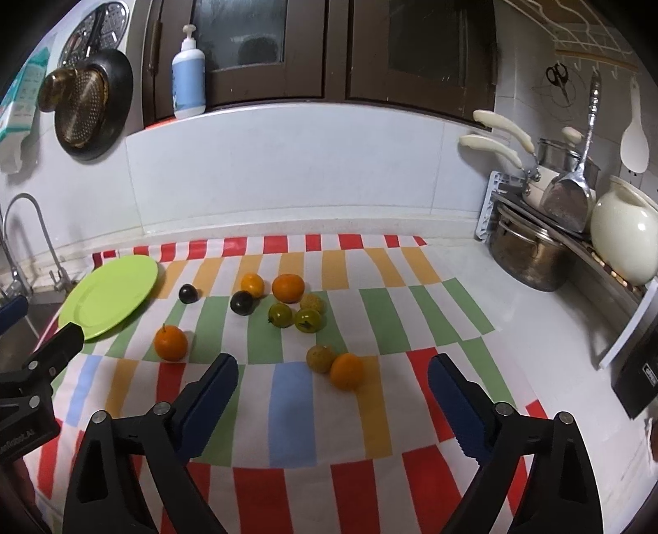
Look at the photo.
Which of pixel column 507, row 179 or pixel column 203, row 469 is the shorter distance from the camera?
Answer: Pixel column 203, row 469.
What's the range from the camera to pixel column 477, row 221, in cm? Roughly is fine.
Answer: About 49 cm.
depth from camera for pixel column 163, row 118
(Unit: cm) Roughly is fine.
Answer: About 33 cm.
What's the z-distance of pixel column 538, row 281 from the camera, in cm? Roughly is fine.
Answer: About 36 cm.
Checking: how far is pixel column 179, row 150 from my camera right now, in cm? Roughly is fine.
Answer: About 33 cm.
